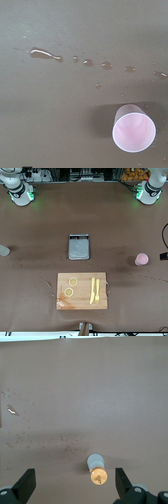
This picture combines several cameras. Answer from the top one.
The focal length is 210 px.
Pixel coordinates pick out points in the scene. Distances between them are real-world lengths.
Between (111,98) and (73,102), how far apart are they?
0.079m

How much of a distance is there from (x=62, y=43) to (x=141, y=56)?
6.20 inches

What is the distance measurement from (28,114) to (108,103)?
17.3 cm

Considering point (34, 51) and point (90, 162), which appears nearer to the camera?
point (34, 51)

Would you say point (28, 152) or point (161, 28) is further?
point (28, 152)

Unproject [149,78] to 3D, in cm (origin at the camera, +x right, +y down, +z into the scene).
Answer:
(13.2, -1.1, 41.4)

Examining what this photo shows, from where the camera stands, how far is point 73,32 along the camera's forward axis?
40.8 cm

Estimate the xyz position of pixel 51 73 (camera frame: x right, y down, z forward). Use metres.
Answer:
(-0.063, -0.021, 0.430)

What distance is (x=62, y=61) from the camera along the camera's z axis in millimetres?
423

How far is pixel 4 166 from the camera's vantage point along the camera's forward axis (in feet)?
1.612

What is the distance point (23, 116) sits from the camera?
457mm

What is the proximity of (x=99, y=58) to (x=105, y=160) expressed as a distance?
234 millimetres

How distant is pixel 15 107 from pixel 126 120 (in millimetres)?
235

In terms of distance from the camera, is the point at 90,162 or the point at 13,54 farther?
the point at 90,162

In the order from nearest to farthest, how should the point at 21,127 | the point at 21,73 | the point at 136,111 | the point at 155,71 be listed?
the point at 136,111 → the point at 155,71 → the point at 21,73 → the point at 21,127

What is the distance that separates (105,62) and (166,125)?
0.634ft

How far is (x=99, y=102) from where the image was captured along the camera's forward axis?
17.13 inches

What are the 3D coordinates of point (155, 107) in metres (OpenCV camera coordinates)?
(0.152, 0.050, 0.426)

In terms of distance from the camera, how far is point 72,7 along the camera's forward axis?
1.306ft

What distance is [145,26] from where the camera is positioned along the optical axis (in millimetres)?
393

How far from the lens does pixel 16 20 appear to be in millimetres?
413

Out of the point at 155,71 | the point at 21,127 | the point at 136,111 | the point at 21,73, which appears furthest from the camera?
the point at 21,127

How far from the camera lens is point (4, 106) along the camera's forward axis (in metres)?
0.456
